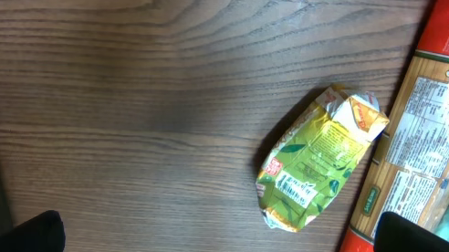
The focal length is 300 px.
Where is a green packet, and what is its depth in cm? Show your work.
Position in the image: (314, 158)
Edges: (266, 222), (363, 92)
Size in pixels = √((363 − 266)² + (222 − 92)²) = 162 px
Physical size ≈ 13.6 cm
Depth = focal length × physical size ÷ size in pixels = 300 × 13.6 ÷ 162 = 25.2 cm
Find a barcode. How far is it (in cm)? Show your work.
Position in the image: (299, 191)
Edges: (280, 176), (311, 198)
Size in pixels = √((311 − 280)² + (198 − 176)²) = 38 px
Physical size ≈ 3.4 cm
Depth = focal length × physical size ÷ size in pixels = 300 × 3.4 ÷ 38 = 26.8 cm
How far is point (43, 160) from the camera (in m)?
0.296
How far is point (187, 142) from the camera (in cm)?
29.1
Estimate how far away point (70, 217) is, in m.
0.318
